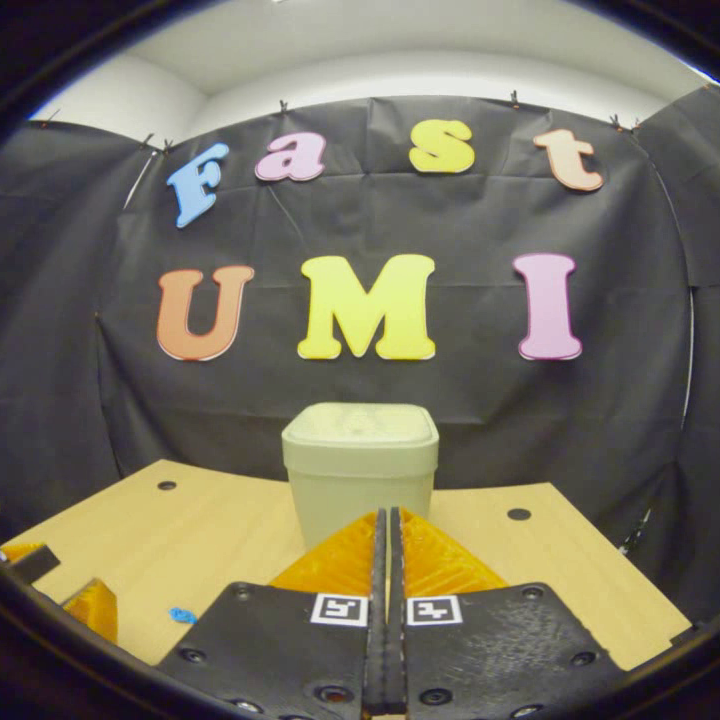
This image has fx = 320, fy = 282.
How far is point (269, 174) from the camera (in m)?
0.737
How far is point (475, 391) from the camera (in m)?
0.747
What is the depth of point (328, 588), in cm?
7.6
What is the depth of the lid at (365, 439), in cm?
39.2
